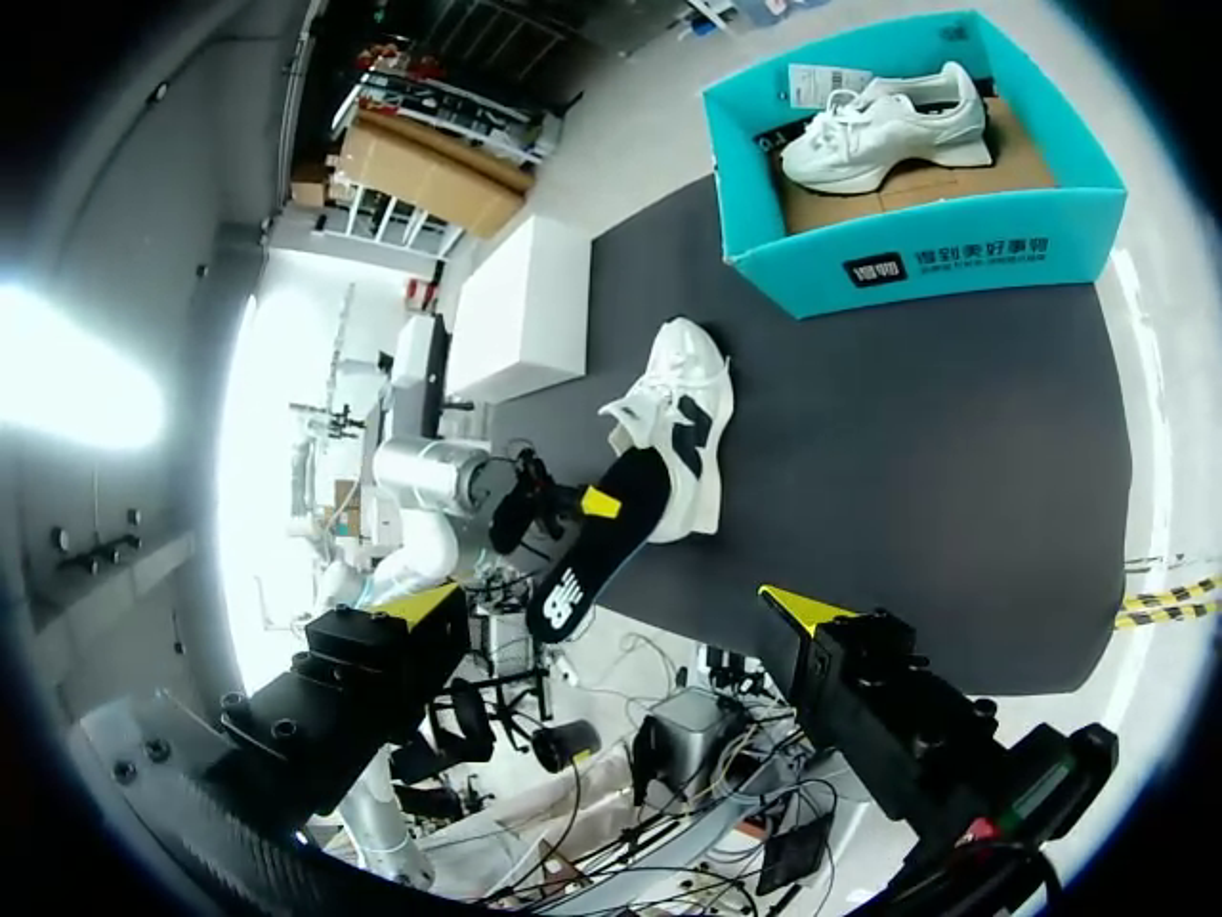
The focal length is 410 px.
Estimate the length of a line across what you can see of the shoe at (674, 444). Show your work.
Actual size: about 24.7 cm
Edge pixels: (653, 342), (693, 529)
Apparent size = sqrt((693 - 653)^2 + (529 - 342)^2) = 191 px
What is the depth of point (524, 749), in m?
2.191
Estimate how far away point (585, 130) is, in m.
2.339
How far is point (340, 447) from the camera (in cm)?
357.0
